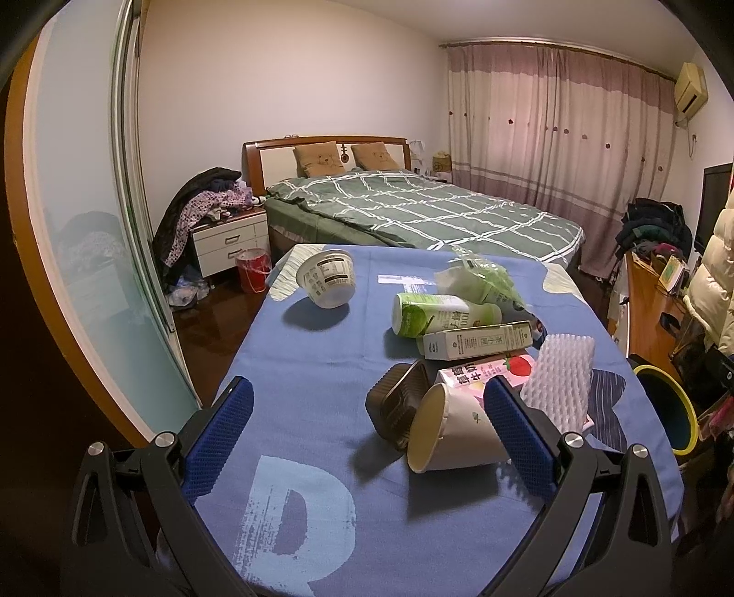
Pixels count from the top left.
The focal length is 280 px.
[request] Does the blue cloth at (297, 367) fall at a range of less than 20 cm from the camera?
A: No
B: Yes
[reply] A
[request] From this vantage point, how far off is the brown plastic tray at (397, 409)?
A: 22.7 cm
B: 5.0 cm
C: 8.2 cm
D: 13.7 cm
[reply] A
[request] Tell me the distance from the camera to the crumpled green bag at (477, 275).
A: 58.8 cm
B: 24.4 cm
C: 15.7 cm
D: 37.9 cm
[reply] D
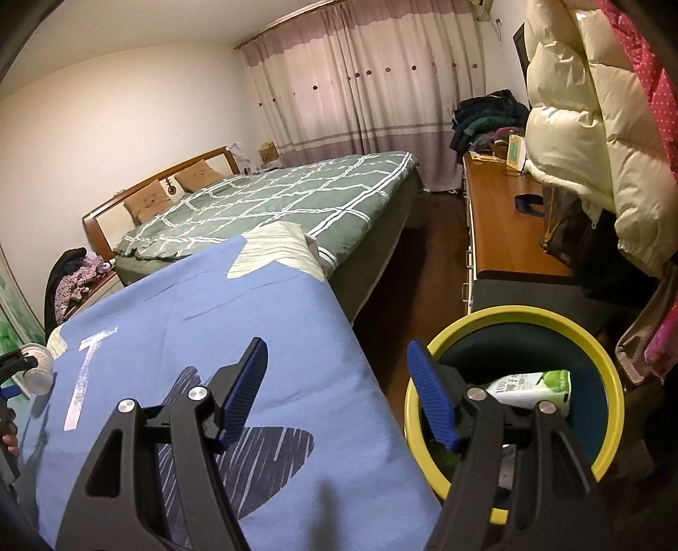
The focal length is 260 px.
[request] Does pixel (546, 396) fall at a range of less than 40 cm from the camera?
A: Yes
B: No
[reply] A
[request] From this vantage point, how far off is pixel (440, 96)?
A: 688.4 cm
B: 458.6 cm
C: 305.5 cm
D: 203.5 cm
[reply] D
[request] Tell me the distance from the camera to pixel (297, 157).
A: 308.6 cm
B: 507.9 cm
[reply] A
